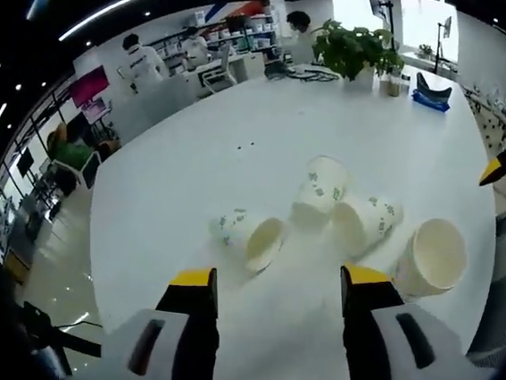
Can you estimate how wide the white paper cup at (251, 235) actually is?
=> For the white paper cup at (251, 235), the width is 57 millimeters.
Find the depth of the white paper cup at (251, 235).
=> The white paper cup at (251, 235) lies at roughly 206 millimeters from the camera.
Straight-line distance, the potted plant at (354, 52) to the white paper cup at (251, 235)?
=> The straight-line distance between the potted plant at (354, 52) and the white paper cup at (251, 235) is 675 millimeters.
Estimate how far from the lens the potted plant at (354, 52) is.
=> The potted plant at (354, 52) has a depth from the camera of 517 millimeters.
